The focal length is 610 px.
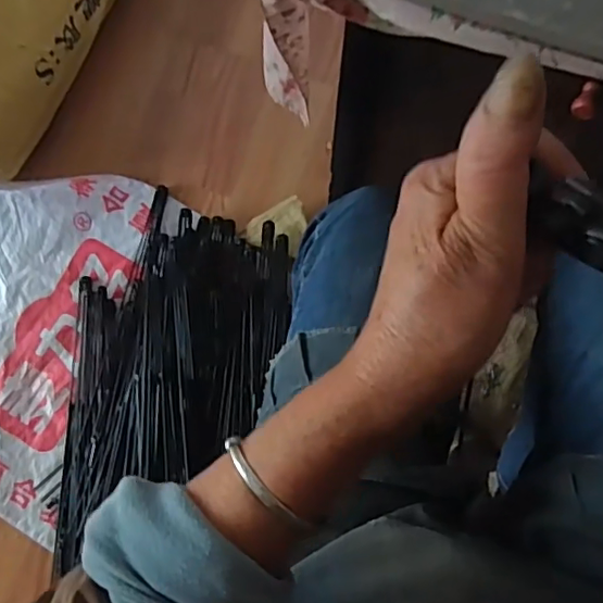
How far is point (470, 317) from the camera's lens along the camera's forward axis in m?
0.219

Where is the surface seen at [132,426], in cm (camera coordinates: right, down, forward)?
(-27.4, 20.3, 93.7)

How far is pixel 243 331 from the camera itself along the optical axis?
3.242ft

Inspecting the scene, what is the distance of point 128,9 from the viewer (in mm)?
1196

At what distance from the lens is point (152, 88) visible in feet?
3.856

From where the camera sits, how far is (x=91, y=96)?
1169mm

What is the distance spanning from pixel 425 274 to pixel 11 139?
1012 millimetres

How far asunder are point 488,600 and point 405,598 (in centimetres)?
4.6

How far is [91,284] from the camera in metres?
1.086

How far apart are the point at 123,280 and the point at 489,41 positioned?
2.841ft

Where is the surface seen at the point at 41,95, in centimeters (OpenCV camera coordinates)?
(-44.9, -34.2, 106.3)

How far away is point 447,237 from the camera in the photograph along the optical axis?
0.221m

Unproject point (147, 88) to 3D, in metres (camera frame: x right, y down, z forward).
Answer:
(-0.295, -0.385, 1.175)

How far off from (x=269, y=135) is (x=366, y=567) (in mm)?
896

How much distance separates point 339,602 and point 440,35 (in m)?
0.314

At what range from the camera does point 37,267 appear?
1.102 metres

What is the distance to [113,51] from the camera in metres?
1.183

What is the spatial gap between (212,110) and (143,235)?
26.3 centimetres
